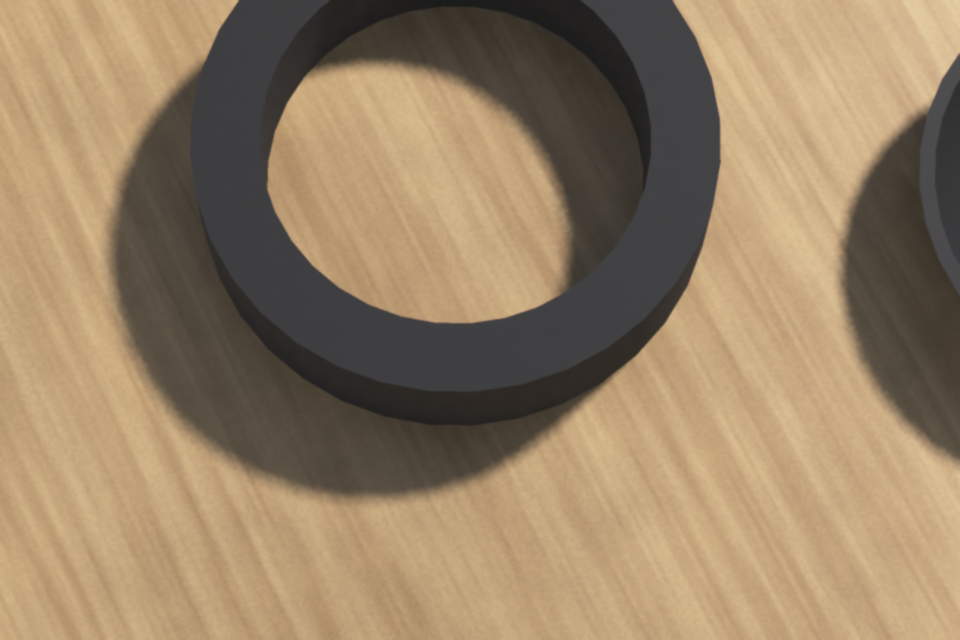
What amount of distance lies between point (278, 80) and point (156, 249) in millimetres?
42

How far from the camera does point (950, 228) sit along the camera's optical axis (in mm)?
566

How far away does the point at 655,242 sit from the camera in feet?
1.829

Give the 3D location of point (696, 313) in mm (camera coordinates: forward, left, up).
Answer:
(578, -43, 1)

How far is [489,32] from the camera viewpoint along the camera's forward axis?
23.48 inches

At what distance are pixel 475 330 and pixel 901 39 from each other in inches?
4.53

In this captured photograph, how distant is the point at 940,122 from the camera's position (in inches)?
22.36

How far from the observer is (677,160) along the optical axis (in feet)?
1.846

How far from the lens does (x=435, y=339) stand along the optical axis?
55.1 cm

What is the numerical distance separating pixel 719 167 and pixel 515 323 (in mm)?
51

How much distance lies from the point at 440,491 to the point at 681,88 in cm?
9.2

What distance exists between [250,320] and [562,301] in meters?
0.063

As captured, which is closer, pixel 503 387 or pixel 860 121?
pixel 503 387

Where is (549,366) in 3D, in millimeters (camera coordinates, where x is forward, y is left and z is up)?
(550, -13, -9)

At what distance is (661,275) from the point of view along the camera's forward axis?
0.555m

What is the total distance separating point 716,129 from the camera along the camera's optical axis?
56.5 cm

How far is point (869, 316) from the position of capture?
1.898 feet

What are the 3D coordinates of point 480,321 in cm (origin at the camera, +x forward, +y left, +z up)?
(55.2, 0.0, 0.0)

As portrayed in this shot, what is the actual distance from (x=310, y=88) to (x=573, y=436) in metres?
0.090
